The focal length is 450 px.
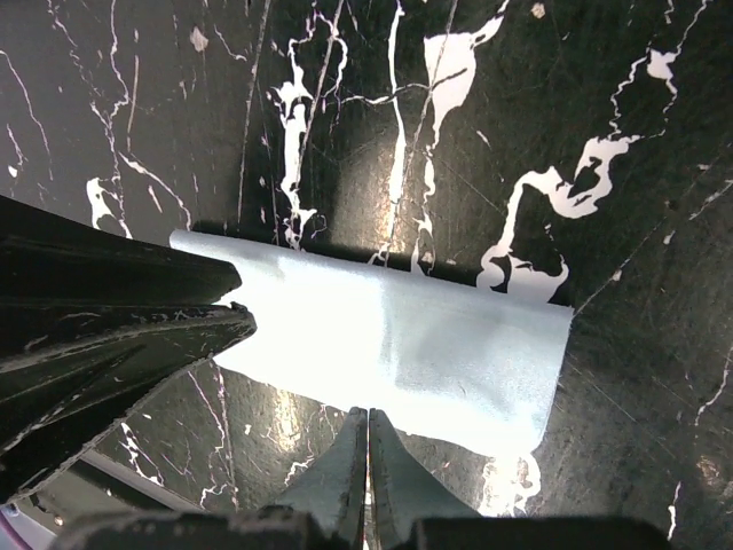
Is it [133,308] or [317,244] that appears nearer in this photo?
[133,308]

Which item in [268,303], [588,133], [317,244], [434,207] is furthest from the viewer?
[268,303]

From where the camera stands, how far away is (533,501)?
30 mm

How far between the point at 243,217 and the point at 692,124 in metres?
0.140

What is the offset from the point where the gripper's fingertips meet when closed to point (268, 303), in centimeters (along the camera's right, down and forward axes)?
(-4.0, -1.0, 3.6)

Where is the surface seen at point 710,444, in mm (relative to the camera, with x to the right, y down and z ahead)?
(25, 12, 32)

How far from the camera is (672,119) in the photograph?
0.320 feet

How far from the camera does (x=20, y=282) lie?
0.094 m

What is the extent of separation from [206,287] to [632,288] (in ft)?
0.411

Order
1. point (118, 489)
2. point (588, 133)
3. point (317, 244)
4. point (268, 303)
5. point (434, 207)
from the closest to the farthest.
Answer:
1. point (118, 489)
2. point (588, 133)
3. point (434, 207)
4. point (317, 244)
5. point (268, 303)

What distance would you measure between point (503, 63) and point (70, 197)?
0.680ft

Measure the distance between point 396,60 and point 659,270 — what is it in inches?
3.46

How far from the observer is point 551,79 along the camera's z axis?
4.06 inches

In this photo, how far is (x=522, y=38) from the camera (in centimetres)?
10.1

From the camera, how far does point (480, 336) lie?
148 mm

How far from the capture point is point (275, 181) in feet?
0.507

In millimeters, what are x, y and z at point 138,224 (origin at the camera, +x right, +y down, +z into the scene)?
(-106, -25, 203)

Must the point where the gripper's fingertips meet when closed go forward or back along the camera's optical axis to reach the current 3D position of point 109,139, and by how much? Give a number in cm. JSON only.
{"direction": "forward", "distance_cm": 3.0}

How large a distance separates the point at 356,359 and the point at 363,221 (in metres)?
0.060

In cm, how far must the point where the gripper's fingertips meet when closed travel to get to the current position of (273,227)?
5.5

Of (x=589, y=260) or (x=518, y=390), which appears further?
(x=518, y=390)

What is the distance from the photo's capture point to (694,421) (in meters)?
0.136

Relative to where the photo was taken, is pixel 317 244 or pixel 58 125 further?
pixel 58 125

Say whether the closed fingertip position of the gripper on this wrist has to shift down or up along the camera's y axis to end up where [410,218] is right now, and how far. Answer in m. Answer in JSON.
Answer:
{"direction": "up", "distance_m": 0.038}

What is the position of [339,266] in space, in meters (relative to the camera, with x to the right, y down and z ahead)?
(-0.011, -0.005, 0.162)

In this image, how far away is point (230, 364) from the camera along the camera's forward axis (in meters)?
0.213

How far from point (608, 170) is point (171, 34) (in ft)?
0.442
